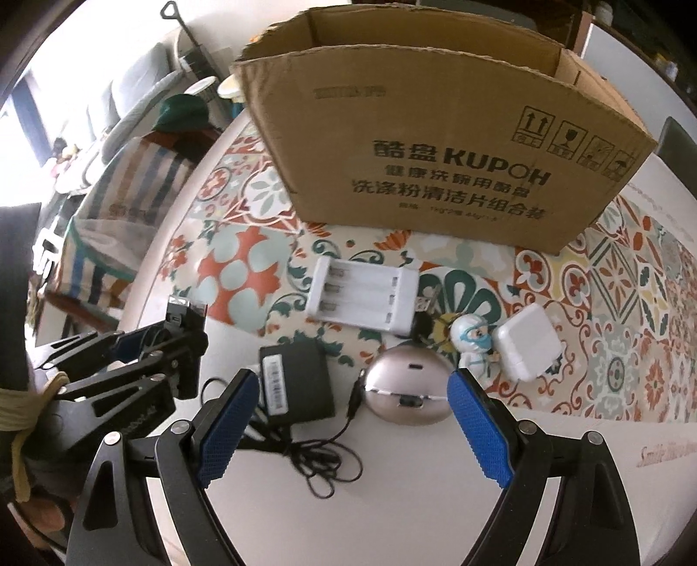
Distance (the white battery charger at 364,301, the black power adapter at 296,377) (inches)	3
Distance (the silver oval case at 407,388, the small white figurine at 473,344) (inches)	2
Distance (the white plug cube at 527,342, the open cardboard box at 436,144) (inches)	5
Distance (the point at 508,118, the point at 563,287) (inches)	7
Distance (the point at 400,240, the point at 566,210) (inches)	5
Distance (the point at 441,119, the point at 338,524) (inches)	10
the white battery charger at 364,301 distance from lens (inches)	8
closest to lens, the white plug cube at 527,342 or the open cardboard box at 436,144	open cardboard box
